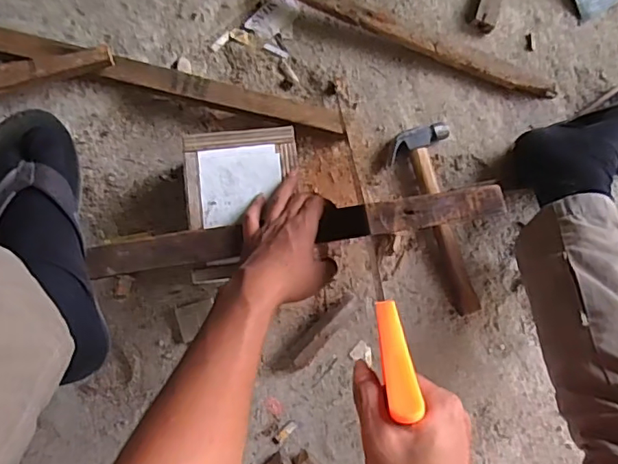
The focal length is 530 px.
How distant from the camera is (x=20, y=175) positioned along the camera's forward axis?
1.620ft

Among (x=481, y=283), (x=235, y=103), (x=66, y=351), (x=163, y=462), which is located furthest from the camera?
(x=481, y=283)

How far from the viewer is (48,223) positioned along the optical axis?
18.70 inches

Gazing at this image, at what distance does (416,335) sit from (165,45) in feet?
1.571

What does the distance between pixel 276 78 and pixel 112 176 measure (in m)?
0.243

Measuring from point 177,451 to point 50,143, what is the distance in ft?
1.193

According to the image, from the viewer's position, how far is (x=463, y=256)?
704mm

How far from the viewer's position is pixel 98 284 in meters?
0.636

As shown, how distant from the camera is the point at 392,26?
68.2 centimetres

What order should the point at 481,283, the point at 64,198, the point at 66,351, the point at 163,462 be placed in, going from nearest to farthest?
the point at 163,462
the point at 66,351
the point at 64,198
the point at 481,283

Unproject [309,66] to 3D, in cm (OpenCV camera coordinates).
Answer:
(0.1, -21.6, 69.8)

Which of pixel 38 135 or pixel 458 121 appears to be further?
pixel 458 121

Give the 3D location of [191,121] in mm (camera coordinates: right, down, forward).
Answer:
(-149, -140, 676)

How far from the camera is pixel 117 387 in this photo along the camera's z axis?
0.630 m

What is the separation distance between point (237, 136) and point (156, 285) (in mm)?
209

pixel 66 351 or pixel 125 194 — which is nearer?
pixel 66 351

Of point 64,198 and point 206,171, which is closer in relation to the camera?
point 64,198

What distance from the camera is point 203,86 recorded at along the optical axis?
2.084 ft

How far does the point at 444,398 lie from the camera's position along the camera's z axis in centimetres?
36.0

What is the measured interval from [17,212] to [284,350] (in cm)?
33.8

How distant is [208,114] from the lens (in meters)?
0.682

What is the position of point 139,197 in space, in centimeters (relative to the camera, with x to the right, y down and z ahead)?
(-20.8, -4.2, 65.4)

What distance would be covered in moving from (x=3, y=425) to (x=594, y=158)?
62.5cm
